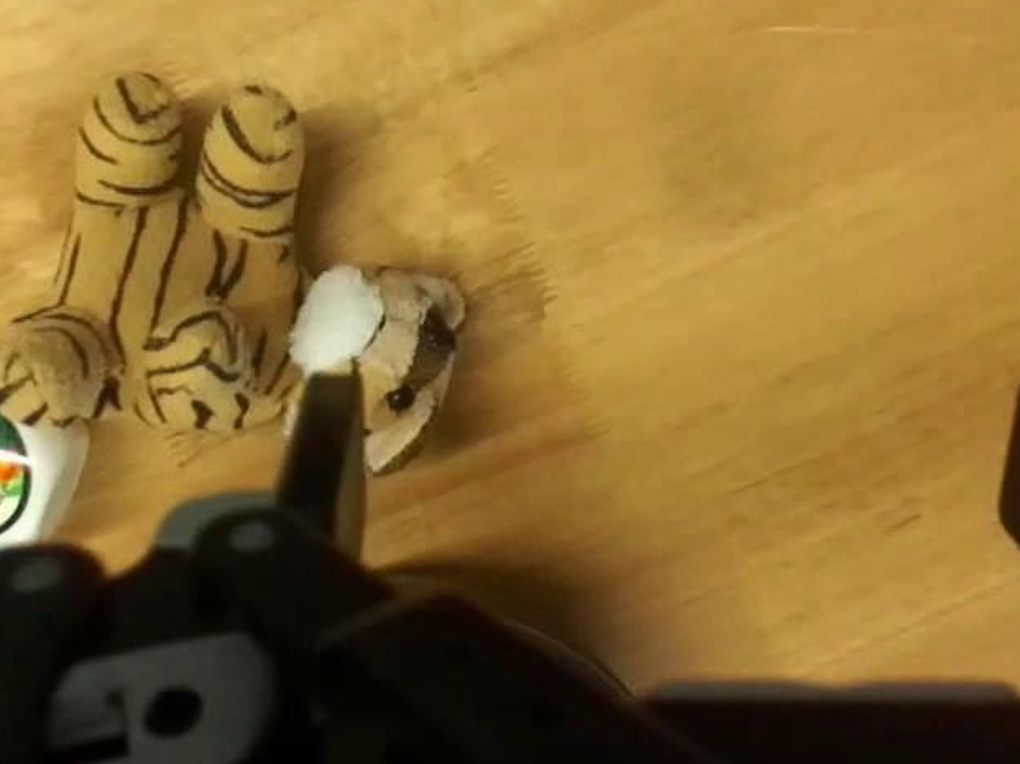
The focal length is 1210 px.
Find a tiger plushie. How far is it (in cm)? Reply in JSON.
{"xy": [170, 339], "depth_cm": 30.0}
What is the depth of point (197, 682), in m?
0.113
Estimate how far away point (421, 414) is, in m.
0.347
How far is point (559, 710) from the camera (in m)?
0.085
